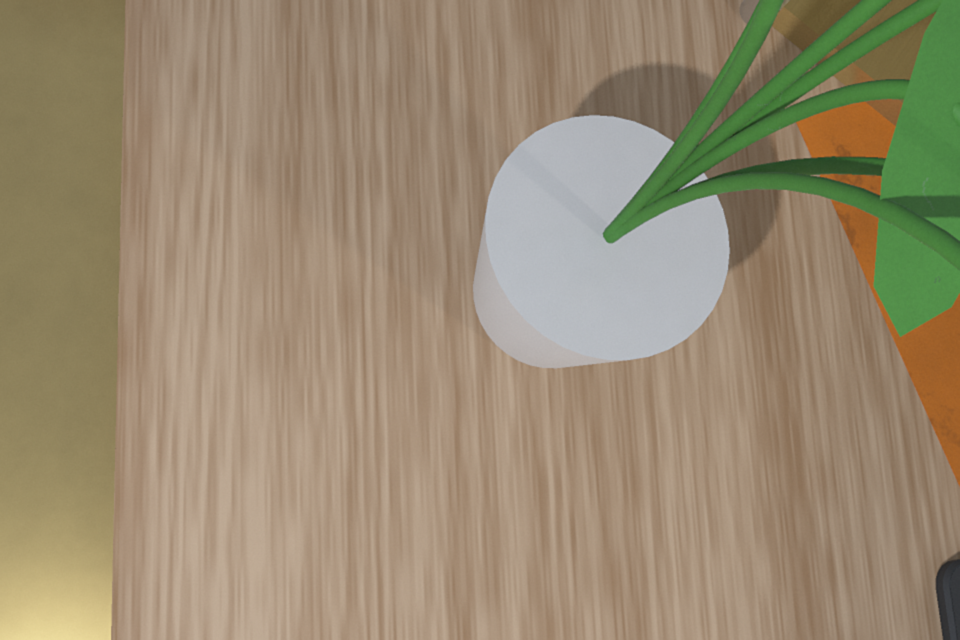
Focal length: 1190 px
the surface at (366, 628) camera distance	403 mm
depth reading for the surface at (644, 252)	378 mm
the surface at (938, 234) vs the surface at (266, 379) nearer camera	The surface at (938, 234)
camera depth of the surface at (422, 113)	452 mm
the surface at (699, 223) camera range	385 mm
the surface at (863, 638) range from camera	441 mm
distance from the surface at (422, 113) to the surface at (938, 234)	271 mm
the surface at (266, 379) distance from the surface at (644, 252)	138 mm
